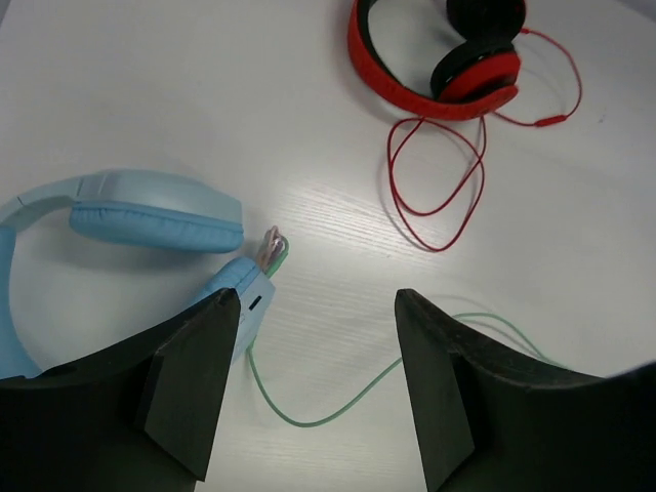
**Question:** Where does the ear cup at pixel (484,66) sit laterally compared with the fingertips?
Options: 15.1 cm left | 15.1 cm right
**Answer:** 15.1 cm right

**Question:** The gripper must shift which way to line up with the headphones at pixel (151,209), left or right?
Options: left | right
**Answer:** left

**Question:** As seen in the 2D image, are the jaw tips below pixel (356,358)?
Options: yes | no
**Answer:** no

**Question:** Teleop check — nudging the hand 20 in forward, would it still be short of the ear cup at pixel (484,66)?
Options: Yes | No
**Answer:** No

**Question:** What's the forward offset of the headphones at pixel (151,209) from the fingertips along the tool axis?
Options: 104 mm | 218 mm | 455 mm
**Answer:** 104 mm

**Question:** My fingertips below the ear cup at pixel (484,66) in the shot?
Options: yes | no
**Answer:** yes

